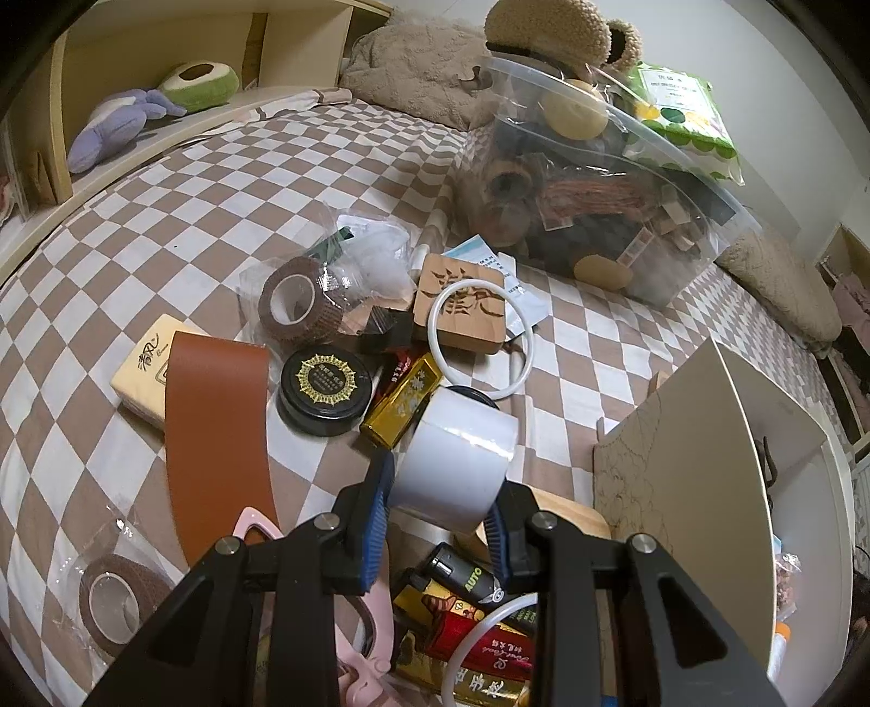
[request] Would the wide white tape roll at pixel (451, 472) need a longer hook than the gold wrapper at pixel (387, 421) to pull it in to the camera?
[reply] no
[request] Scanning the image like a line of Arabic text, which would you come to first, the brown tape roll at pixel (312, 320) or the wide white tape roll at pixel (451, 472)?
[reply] the wide white tape roll
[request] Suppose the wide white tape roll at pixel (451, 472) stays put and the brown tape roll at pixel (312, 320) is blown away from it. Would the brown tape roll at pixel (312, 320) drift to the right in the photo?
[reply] no
